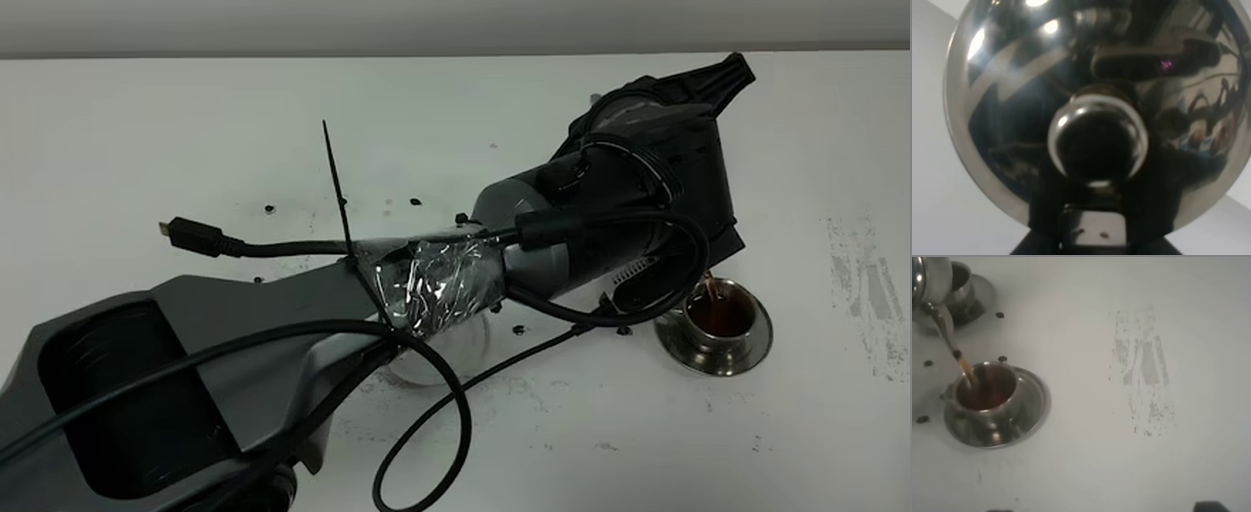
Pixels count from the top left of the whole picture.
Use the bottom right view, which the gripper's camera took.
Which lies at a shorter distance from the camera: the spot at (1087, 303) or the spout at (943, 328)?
the spout at (943, 328)
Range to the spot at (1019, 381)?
439 millimeters
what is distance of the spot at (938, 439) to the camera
456 millimeters
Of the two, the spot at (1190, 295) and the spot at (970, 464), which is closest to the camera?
the spot at (970, 464)
